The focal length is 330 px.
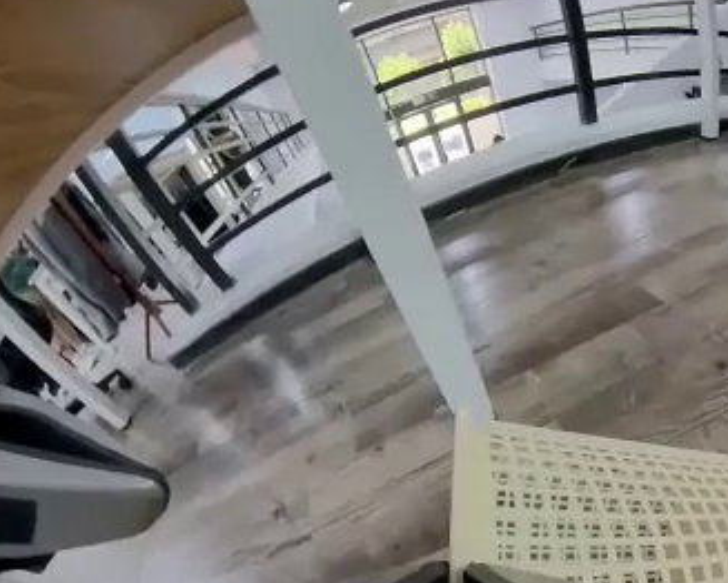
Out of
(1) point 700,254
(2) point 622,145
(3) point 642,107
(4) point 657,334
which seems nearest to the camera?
(4) point 657,334

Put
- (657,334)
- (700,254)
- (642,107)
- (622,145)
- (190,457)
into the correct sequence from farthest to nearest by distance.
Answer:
(642,107), (622,145), (190,457), (700,254), (657,334)

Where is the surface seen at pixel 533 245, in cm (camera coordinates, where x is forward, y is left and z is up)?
(72.6, -37.9, 12.3)

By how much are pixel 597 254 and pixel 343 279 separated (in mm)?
676

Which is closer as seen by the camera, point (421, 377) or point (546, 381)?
point (546, 381)

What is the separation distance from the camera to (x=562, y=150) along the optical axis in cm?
99.0

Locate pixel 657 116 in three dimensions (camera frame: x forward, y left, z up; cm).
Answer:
(98.0, -103.3, 77.2)

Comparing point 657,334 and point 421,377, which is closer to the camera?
point 657,334

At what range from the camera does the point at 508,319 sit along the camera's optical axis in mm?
565

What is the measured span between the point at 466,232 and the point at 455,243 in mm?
58

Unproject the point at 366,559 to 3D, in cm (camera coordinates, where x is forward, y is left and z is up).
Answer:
(33.9, 1.6, -33.1)

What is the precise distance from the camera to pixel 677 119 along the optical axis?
936 millimetres

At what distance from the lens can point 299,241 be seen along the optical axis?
48.60 inches

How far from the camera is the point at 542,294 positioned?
577mm

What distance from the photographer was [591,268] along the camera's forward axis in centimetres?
57.4

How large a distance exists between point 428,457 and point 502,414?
0.122 meters

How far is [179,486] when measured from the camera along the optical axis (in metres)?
0.663

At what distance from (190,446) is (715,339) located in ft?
3.580

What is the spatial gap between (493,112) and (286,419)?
1091 mm

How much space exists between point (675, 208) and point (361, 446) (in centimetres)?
89.8

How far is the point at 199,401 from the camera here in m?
0.900

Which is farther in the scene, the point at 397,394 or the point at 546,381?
the point at 397,394

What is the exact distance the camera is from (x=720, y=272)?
1.340 ft
